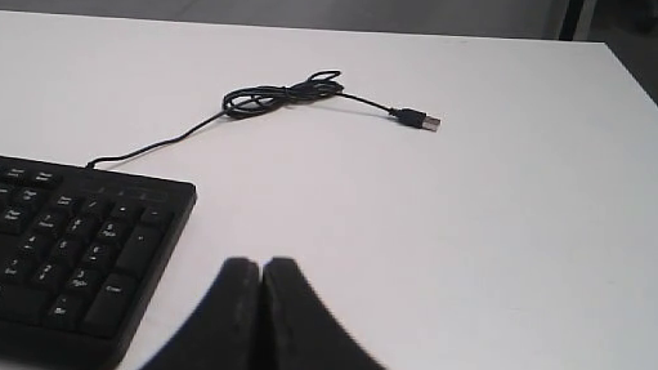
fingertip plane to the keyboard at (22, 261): 20 centimeters.
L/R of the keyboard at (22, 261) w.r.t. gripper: Left.
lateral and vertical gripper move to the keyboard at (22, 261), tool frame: 12 centimeters left, then 10 centimeters down.
